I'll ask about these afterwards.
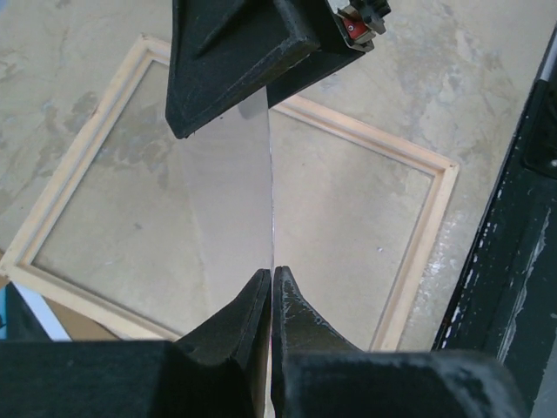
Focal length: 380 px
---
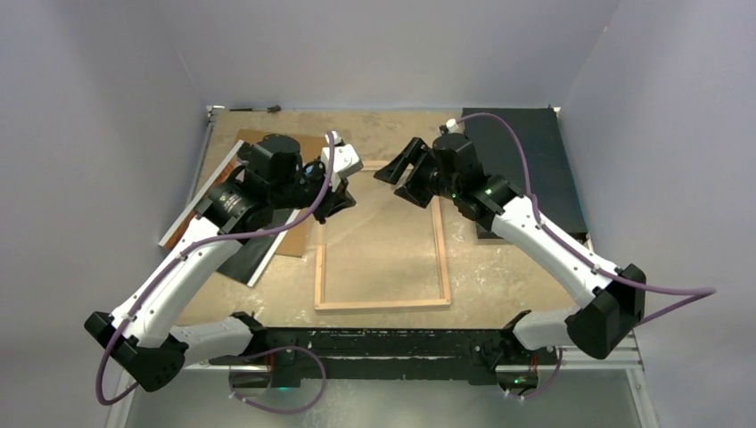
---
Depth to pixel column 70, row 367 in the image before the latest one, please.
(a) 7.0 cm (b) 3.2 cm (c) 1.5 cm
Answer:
(b) 3.2 cm
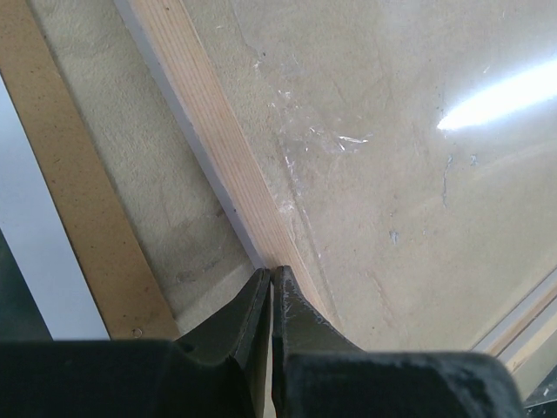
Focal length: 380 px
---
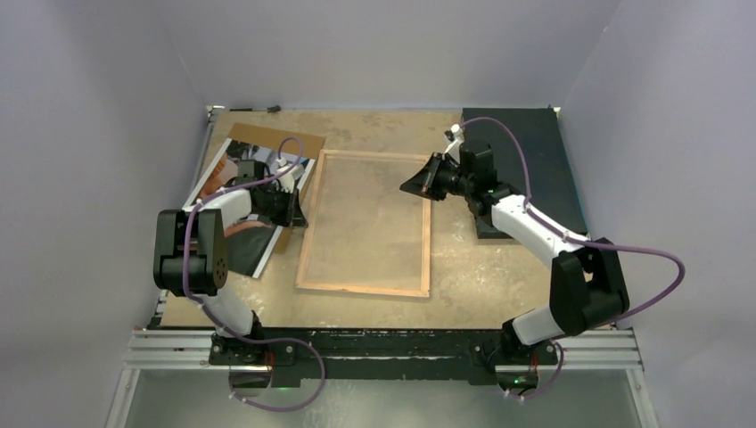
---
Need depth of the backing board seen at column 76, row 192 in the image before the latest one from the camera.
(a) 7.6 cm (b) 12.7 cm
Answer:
(b) 12.7 cm
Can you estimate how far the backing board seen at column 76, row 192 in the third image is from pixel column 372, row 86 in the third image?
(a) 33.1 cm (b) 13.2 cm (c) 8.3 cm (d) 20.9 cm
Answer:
(b) 13.2 cm
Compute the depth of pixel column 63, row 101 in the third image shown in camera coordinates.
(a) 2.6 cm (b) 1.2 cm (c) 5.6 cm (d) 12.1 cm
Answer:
(d) 12.1 cm
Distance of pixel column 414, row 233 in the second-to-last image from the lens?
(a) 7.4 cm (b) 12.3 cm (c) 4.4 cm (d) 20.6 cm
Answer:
(d) 20.6 cm
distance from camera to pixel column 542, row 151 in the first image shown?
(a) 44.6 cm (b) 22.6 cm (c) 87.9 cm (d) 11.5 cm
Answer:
(a) 44.6 cm
